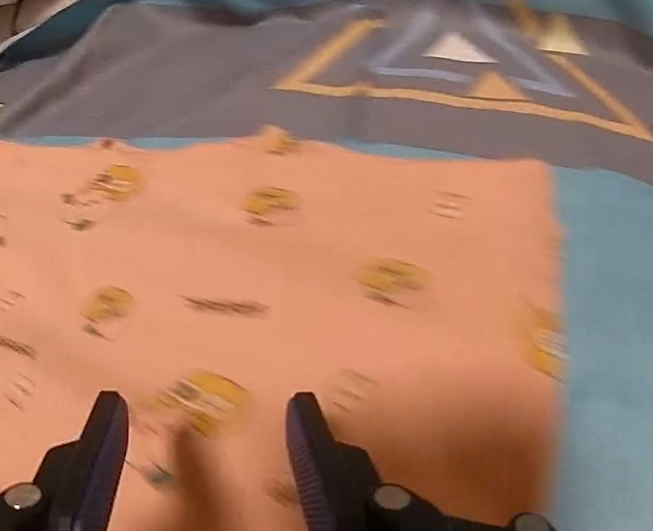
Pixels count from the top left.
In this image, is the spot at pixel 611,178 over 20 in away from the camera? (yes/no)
no
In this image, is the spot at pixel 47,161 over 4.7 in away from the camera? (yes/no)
yes
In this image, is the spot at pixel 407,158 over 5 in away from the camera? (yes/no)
yes
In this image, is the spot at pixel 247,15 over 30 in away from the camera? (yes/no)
no
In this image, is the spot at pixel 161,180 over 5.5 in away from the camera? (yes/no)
yes
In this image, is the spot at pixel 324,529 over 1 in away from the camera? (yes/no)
yes
